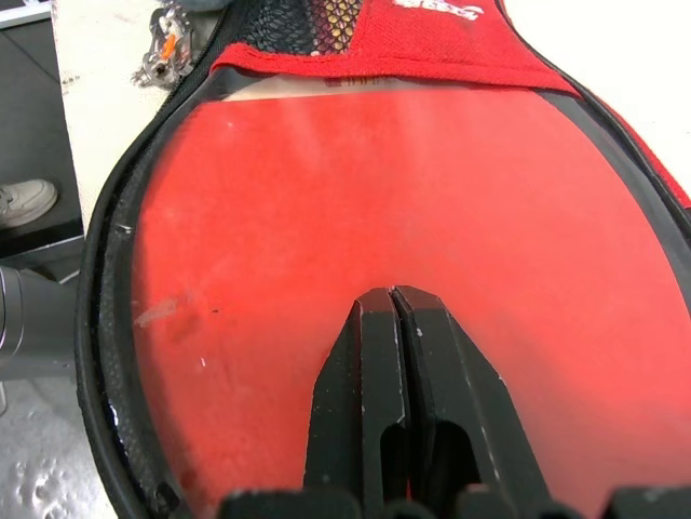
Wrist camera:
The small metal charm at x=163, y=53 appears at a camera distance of 5.8 inches.
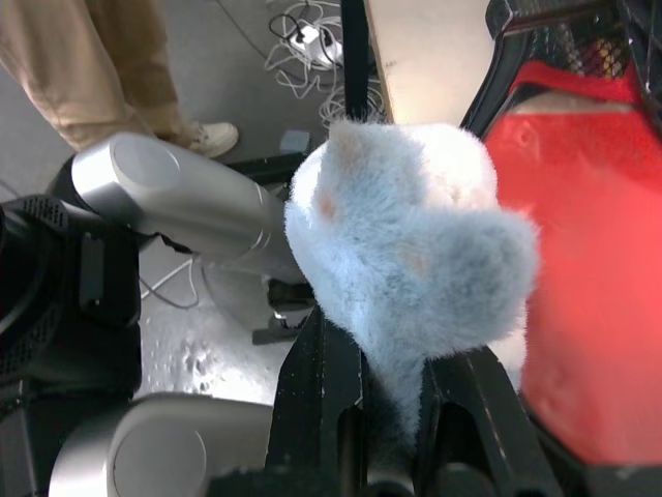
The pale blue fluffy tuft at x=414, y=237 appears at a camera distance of 2.3 inches.
